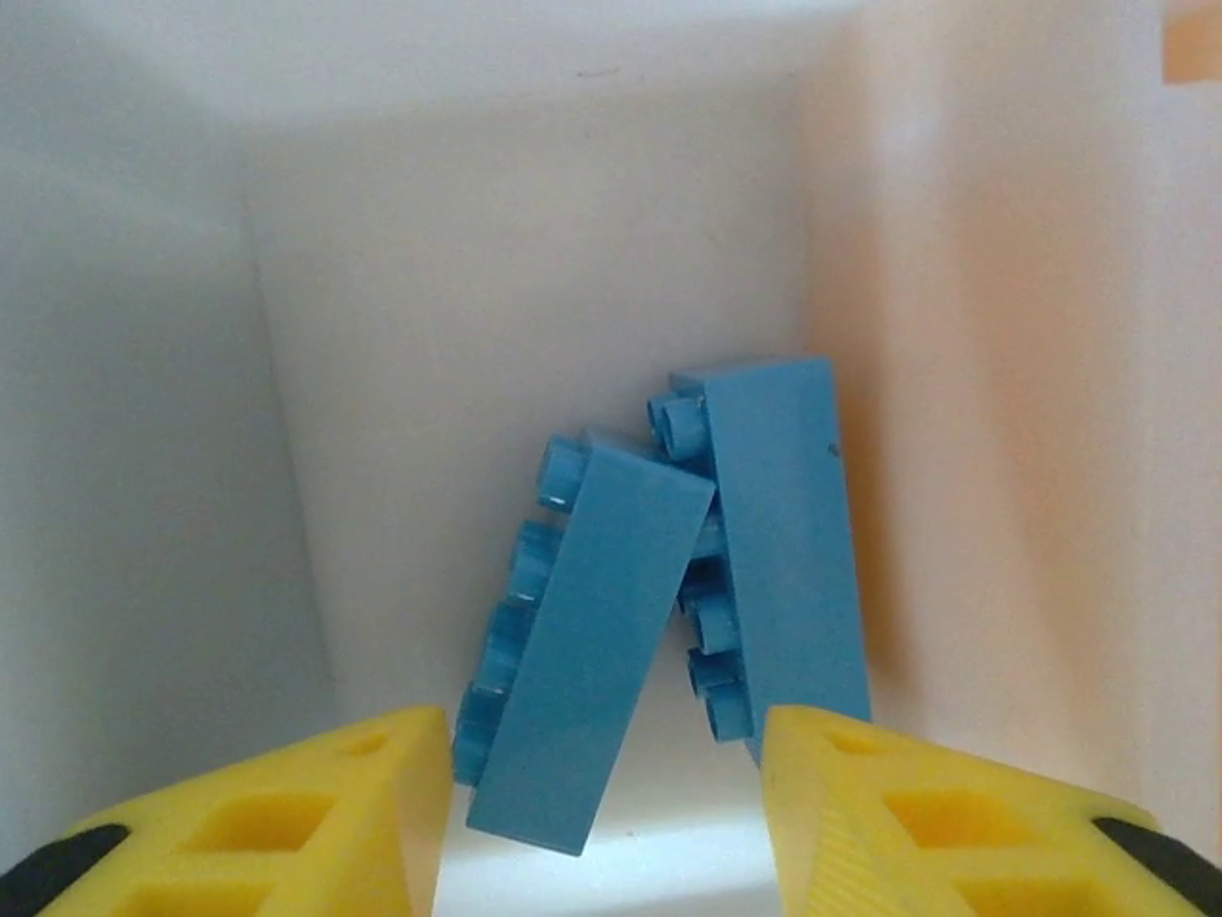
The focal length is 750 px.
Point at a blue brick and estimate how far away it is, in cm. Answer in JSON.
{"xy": [579, 621], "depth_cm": 10.9}
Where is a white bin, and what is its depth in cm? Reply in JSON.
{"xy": [333, 249], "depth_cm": 12.9}
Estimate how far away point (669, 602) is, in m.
0.11
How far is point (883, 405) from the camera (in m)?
0.14
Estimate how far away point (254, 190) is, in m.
0.13
